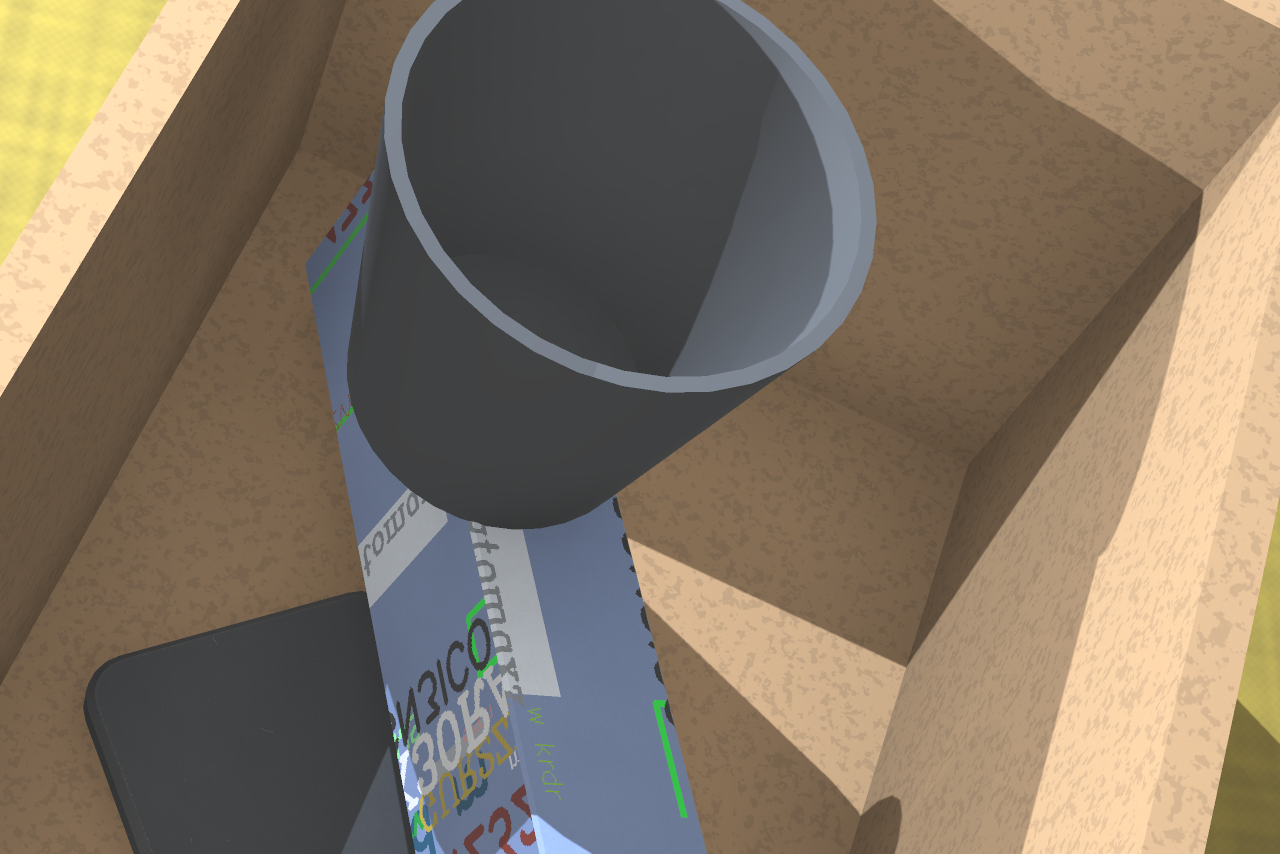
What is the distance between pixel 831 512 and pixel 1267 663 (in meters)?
0.12

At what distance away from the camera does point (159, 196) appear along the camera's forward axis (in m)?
0.41

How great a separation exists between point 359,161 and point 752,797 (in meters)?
0.18

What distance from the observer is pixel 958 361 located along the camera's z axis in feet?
1.90

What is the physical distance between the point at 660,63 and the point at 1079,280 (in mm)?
123

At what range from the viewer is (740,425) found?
595 millimetres

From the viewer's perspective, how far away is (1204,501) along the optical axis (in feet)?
1.37

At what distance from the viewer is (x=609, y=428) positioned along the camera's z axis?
434 millimetres

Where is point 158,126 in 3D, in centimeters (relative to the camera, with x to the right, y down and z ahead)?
(-7.5, -4.6, 38.3)

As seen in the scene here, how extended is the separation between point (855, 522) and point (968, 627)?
6.2 cm

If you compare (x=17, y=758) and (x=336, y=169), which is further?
(x=336, y=169)

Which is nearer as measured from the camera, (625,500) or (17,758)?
(17,758)

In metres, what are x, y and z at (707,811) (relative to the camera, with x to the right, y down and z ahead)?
(0.015, 0.084, 0.541)

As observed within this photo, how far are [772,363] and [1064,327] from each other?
0.497ft

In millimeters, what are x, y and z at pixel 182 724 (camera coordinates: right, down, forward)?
(-94, 61, 506)

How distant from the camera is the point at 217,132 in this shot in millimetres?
445

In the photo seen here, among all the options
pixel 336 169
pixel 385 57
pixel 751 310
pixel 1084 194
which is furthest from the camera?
pixel 336 169

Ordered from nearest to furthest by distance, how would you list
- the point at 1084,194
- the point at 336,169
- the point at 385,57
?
the point at 1084,194, the point at 385,57, the point at 336,169

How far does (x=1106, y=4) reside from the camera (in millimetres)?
481

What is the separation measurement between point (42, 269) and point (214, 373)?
0.638ft

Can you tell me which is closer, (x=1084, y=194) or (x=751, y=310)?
(x=751, y=310)

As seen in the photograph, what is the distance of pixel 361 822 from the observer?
0.51 metres

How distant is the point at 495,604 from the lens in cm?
48.1
